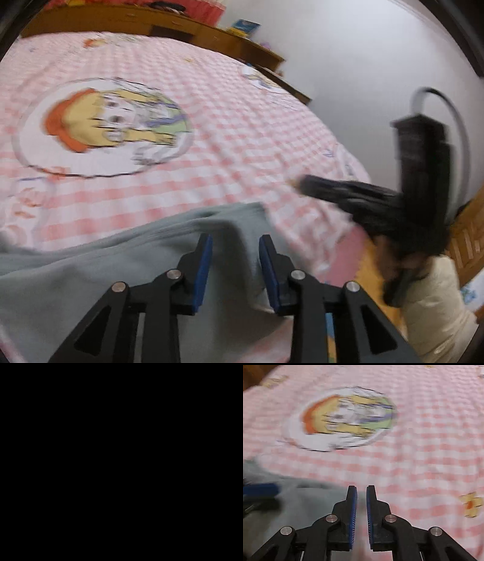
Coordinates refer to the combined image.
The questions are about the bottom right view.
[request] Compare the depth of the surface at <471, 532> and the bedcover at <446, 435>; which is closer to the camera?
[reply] surface at <471, 532>
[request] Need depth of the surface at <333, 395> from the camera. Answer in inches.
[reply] 17.1
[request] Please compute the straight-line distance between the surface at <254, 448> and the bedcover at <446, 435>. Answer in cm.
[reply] 49.0
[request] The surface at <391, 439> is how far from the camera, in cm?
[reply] 29.1
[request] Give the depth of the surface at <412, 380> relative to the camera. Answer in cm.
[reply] 42.1
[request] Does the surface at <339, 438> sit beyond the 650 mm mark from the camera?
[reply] No.
